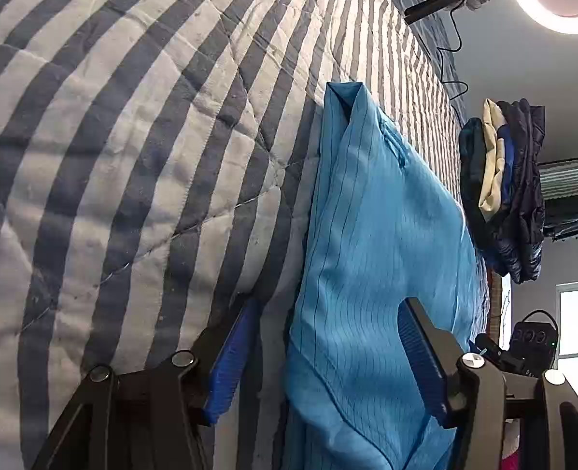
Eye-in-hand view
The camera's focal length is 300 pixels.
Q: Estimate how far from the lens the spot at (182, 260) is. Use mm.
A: 102 mm.
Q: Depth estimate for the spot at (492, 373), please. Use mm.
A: 62 mm.
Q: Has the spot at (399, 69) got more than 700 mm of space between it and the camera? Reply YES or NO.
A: NO.
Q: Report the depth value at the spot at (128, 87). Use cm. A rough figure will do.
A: 9 cm.
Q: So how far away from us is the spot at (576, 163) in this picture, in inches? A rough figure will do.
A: 52 in.
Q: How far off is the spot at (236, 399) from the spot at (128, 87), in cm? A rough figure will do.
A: 13 cm.
